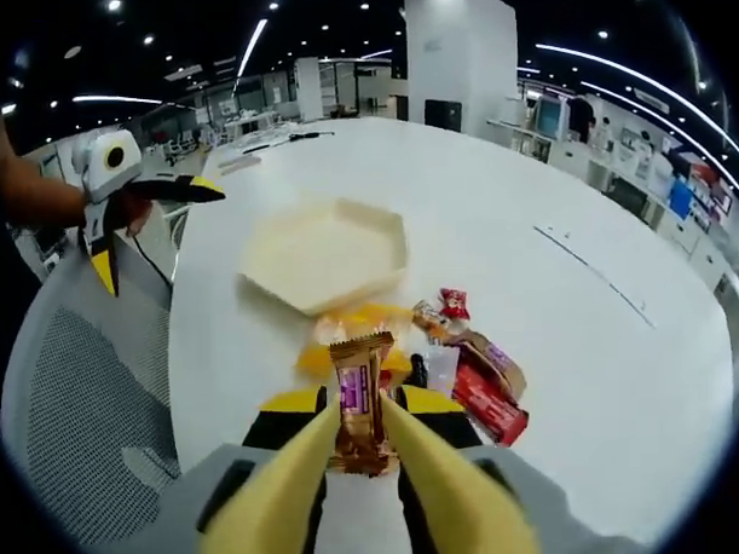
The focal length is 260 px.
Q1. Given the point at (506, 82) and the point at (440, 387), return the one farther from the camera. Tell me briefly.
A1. The point at (506, 82) is the farther one.

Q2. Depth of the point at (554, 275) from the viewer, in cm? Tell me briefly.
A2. Close to 29.1 cm.

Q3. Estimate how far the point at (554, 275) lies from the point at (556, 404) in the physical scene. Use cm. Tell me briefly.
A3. They're about 19.6 cm apart.

